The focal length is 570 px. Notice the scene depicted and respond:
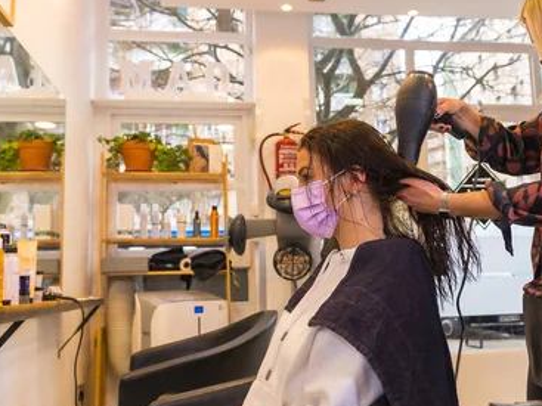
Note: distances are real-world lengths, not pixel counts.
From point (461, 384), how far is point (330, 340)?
10.1ft

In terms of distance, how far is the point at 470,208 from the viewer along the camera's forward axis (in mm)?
1156

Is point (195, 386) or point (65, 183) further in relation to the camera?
point (65, 183)

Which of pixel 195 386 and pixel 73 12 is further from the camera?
pixel 73 12

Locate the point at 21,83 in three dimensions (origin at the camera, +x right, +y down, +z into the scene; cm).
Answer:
(-94, -45, 224)

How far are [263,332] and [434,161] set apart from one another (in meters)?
2.47

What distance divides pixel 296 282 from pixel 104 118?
177cm

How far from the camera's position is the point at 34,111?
2.43 m

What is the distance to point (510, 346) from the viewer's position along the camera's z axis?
3951 mm

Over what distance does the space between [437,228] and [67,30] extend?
2.59 m

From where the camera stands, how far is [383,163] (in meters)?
1.34

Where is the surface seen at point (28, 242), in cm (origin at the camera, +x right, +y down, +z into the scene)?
(-88, 15, 213)

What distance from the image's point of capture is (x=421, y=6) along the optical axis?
3673 millimetres

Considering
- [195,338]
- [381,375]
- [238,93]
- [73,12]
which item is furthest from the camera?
[238,93]

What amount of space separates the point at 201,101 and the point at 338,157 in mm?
2756

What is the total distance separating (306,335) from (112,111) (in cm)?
324

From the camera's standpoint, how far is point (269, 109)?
4040 millimetres

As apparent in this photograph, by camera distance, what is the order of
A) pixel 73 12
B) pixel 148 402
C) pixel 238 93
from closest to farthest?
pixel 148 402, pixel 73 12, pixel 238 93

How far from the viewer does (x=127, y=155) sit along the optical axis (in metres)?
3.68

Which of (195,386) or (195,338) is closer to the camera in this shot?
(195,386)

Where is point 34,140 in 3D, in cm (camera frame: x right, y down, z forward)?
(-96, -25, 241)

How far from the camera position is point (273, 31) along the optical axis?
411 cm

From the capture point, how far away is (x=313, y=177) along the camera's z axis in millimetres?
1424
